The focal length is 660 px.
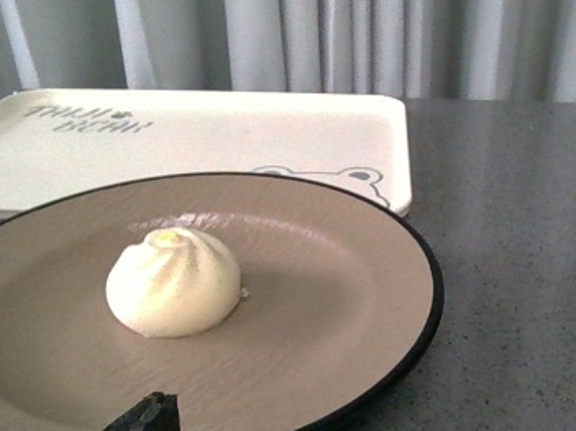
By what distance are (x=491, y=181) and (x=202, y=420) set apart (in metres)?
0.28

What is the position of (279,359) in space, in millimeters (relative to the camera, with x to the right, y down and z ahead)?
(-3, 62, 278)

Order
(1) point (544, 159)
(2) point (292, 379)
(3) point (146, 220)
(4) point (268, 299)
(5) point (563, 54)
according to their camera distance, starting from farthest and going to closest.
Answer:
(5) point (563, 54), (1) point (544, 159), (3) point (146, 220), (4) point (268, 299), (2) point (292, 379)

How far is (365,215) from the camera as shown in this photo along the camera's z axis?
1.117ft

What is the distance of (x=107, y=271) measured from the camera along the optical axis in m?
0.34

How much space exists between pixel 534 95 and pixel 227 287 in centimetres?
46.1

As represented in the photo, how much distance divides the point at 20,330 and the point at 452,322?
0.20 m

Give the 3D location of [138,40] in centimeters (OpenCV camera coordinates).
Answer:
(-14.3, -17.0, 67.9)

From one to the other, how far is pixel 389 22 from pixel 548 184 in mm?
293

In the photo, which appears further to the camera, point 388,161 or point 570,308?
point 388,161

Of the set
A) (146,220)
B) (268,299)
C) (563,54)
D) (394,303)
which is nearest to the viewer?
(394,303)

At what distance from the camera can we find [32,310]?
1.024ft

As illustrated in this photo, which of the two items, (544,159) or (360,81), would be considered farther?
(360,81)

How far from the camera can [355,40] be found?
0.68 meters

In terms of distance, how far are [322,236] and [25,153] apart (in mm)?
303

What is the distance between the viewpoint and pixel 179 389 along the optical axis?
0.27m

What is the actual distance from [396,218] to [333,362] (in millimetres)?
97

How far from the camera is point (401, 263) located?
30.5cm

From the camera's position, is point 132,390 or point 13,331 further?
point 13,331

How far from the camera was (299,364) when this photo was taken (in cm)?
27.2

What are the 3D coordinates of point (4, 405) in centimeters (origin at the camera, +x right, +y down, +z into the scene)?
(-10.4, 7.1, 25.2)

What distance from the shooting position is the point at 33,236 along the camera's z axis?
34.1 centimetres

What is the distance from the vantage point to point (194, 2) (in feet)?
2.29
